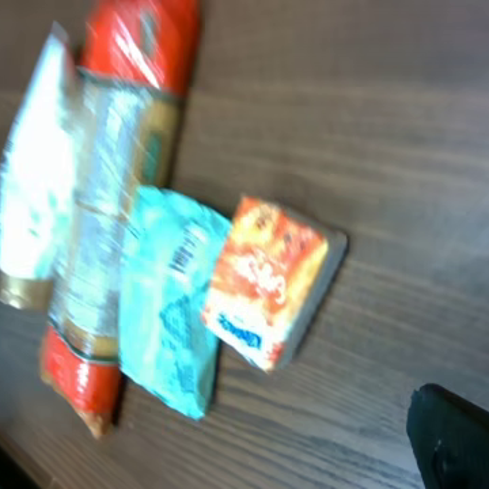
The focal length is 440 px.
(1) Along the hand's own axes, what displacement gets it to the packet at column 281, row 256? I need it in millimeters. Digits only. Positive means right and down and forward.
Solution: [38, 22, 118]
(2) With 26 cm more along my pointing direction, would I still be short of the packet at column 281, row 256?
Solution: nope
